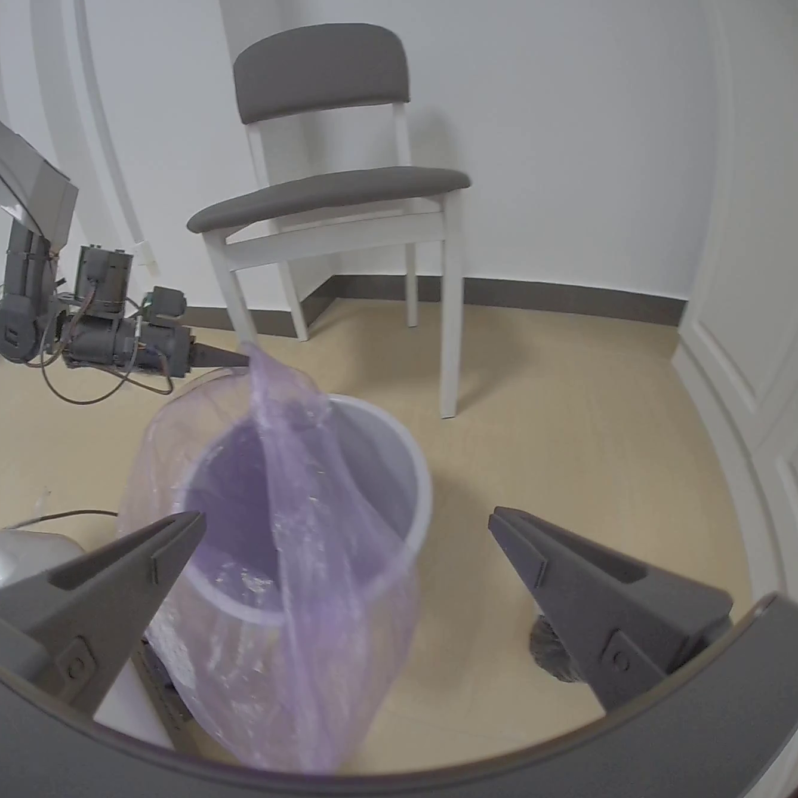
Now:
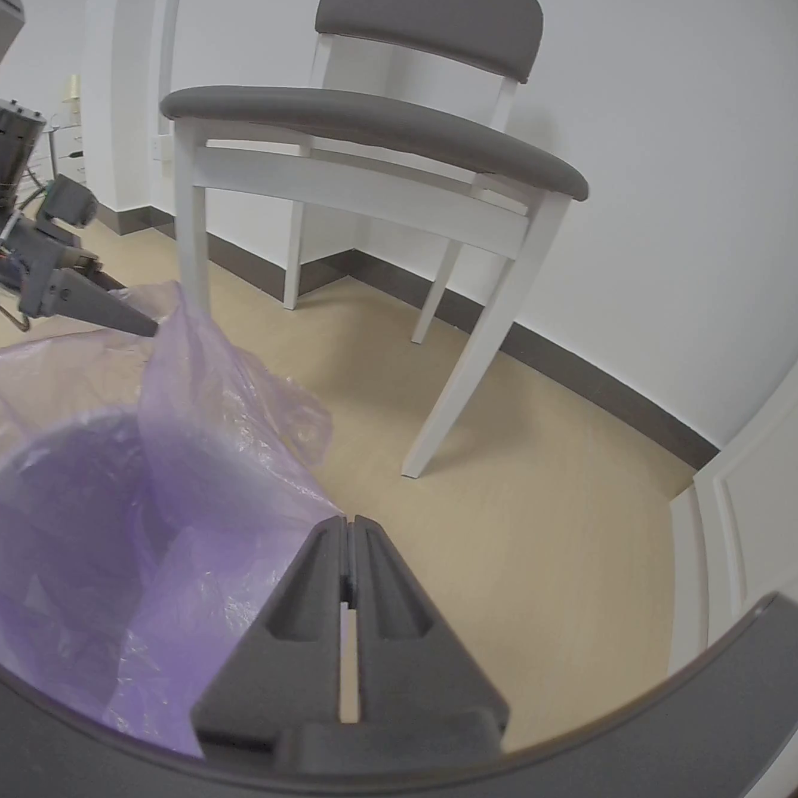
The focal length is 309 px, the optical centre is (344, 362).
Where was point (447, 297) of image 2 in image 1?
[421, 282]
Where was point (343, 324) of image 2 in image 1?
[352, 334]
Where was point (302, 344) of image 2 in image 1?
[327, 361]
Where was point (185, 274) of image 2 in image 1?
[243, 330]
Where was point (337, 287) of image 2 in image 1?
[333, 310]
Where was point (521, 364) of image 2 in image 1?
[502, 308]
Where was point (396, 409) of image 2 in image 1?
[418, 378]
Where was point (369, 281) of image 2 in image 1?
[355, 295]
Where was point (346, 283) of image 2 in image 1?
[339, 304]
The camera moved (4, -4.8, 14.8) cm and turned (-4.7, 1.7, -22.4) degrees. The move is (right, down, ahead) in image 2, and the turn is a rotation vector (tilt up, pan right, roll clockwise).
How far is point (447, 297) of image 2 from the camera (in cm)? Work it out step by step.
Match in image 1: (421, 282)
Lens distortion: small
Without the rotation = (421, 282) rotated by (4.7, -1.7, 22.4) degrees = (443, 290)
Shift in y = 290 − 297 = -7 px, too small to triangulate
Depth by eye ≈ 81.7 cm
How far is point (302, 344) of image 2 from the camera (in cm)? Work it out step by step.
Match in image 1: (327, 361)
Lens distortion: small
Without the rotation = (327, 361) rotated by (4.7, -1.7, 22.4) degrees = (325, 328)
Shift in x = 325 − 302 = 23 px
Pixels from centre = 325 − 344 = -19 px
Depth = (focal length × move right − pixels from centre × move ahead) / shift = (309 × 4 − (-19) × 14.8) / 23 = (1236 − (-281.2)) / 23 = 1517.2 / 23 = 66.0 cm
